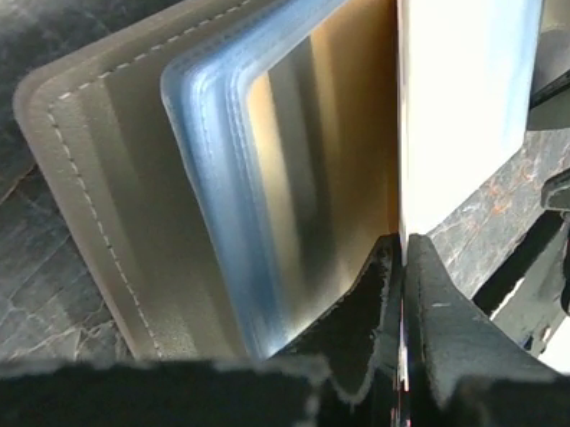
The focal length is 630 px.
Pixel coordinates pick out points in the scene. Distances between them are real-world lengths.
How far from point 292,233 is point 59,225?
0.04 meters

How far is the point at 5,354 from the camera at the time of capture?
0.384 feet

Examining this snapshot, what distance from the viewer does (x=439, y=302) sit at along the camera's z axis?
3.91 inches

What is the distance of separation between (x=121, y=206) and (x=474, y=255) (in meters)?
0.18

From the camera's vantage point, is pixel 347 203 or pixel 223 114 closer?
pixel 223 114

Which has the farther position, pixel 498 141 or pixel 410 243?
pixel 498 141

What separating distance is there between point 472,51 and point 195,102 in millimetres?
95

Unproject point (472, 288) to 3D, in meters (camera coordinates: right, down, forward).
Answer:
(0.082, 0.033, 0.266)

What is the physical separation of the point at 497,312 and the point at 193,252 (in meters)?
0.22

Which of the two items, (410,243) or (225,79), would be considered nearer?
(225,79)

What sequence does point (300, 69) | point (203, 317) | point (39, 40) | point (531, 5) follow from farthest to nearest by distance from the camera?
1. point (531, 5)
2. point (203, 317)
3. point (300, 69)
4. point (39, 40)

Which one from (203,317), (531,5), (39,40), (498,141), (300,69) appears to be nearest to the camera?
(39,40)

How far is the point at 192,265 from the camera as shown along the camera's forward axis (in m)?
0.13

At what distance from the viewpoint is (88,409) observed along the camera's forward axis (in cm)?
3.5

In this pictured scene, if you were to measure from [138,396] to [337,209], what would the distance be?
109mm

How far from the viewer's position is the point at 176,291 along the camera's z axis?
12.8 cm

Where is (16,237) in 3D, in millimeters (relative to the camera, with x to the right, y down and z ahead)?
(-41, 4, 108)

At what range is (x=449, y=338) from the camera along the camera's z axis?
85mm

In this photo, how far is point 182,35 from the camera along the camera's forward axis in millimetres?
107

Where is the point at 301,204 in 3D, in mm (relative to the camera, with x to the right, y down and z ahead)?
(4, -2, 128)

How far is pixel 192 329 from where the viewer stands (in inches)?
5.37

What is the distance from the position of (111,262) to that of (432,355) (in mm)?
61

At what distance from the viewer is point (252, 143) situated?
0.11 m
